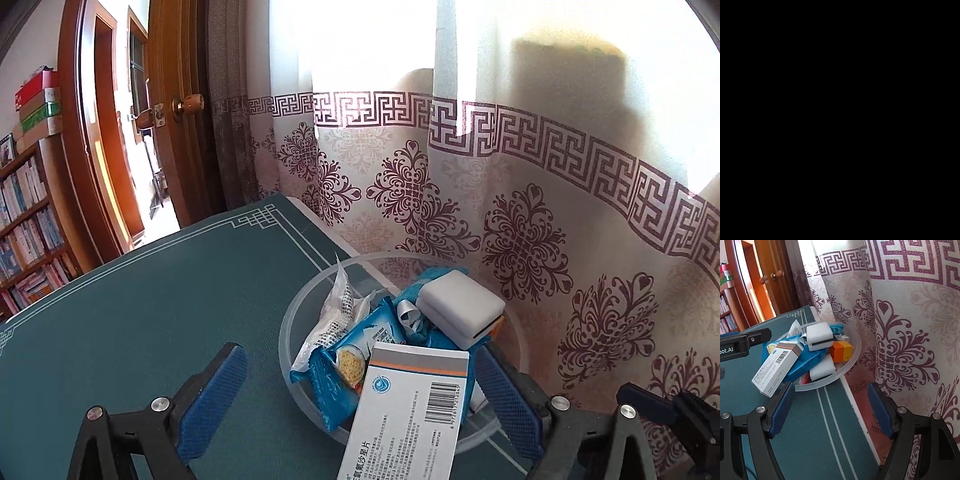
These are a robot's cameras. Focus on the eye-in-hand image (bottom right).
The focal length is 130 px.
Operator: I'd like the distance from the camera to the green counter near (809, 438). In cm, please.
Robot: Around 16.1 centimeters.
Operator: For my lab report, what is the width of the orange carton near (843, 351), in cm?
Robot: Around 4.6 centimeters.
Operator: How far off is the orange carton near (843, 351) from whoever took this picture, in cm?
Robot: Around 25.1 centimeters.
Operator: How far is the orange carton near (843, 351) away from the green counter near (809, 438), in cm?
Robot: Around 16.9 centimeters.
